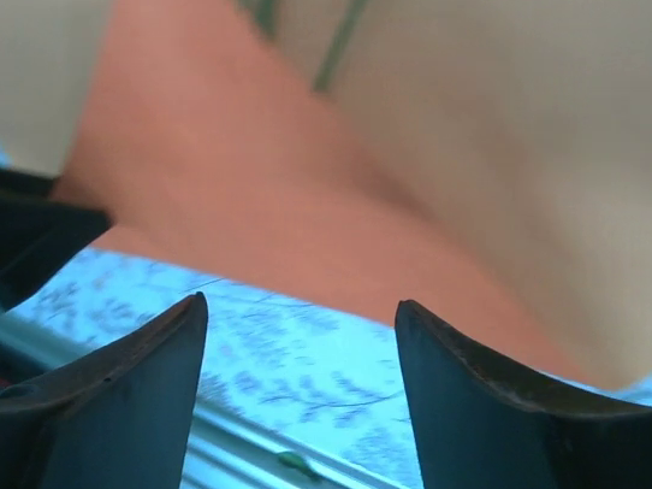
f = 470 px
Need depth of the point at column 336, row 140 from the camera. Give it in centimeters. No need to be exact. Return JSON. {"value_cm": 26}
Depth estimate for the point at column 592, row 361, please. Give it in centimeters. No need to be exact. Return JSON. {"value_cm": 23}
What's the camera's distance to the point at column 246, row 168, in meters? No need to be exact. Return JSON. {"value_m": 0.29}
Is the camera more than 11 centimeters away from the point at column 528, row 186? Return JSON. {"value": true}
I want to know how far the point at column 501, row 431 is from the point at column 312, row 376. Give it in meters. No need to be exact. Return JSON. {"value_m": 0.24}
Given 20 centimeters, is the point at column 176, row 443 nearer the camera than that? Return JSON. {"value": true}
